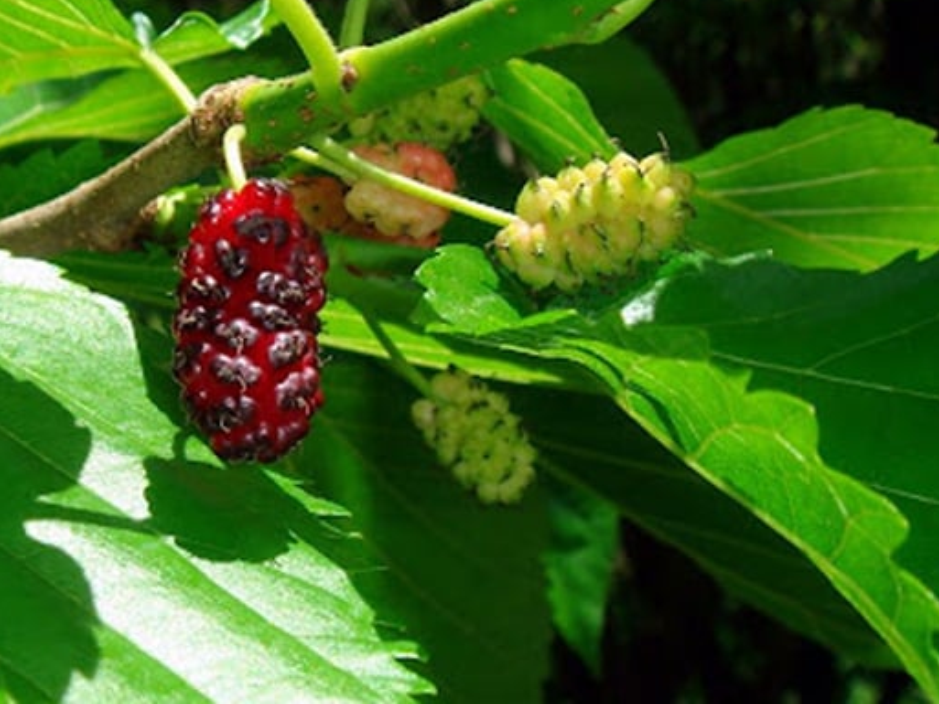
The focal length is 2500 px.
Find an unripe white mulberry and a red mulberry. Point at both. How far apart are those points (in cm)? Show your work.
Unripe white mulberry: at (595, 222), depth ≈ 21.1 cm
Red mulberry: at (249, 322), depth ≈ 20.8 cm
Offset in the image plane ≈ 3.0 cm
Depth offset = 21.1 − 20.8 = 0.3 cm
Total distance = √(offset in the image plane² + depth offset²) = √(3.0² + 0.3²) = 3.0 cm
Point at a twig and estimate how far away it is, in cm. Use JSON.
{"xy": [77, 207], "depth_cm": 23.6}
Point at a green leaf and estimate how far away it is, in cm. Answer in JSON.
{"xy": [121, 90], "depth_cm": 28.1}
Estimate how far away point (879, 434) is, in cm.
21.6
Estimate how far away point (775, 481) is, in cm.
19.4
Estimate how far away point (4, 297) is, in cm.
22.5
